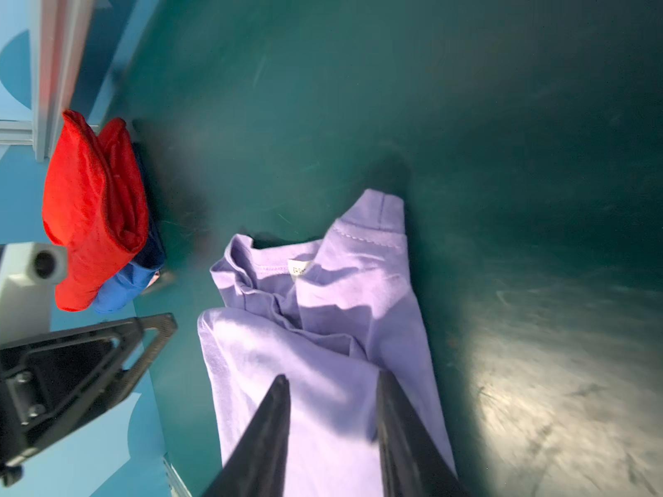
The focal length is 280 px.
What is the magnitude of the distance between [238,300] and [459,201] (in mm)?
175

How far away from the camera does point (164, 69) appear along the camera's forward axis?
275 mm

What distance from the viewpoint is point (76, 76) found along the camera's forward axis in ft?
0.949

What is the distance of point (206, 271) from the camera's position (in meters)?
0.301

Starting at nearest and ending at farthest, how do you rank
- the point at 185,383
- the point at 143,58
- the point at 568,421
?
the point at 568,421, the point at 143,58, the point at 185,383

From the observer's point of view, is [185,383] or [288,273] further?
[185,383]

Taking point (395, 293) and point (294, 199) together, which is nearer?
point (395, 293)

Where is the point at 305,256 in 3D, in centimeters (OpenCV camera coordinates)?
(-1.7, 0.4, 18.2)

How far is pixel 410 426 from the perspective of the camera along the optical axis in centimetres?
7.3

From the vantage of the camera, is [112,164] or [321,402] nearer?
[321,402]

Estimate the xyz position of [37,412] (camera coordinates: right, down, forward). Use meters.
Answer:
(-0.168, 0.088, 0.163)

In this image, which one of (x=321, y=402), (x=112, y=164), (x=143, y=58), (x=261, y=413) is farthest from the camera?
(x=112, y=164)

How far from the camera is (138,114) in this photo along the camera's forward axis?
1.148ft

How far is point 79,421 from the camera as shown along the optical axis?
184mm

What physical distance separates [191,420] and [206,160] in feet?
1.329

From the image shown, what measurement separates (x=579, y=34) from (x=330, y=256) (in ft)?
0.377

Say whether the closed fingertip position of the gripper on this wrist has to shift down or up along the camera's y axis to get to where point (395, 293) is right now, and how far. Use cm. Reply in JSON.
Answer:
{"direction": "up", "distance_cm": 2.6}

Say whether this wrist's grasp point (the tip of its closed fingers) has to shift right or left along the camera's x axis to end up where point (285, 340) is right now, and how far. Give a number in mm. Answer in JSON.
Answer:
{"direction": "left", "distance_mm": 24}

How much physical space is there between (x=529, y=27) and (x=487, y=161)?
0.041 meters

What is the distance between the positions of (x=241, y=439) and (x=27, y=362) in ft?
0.611

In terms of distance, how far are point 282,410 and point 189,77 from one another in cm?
27.2

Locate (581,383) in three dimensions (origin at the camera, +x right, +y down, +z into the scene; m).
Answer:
(0.089, 0.045, 0.104)

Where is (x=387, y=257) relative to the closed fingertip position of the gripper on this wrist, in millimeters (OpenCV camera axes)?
(28, -41, 29)

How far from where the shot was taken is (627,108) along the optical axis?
0.080m

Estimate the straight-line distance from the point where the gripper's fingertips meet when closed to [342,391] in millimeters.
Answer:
40

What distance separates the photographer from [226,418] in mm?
257

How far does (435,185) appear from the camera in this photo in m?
0.121
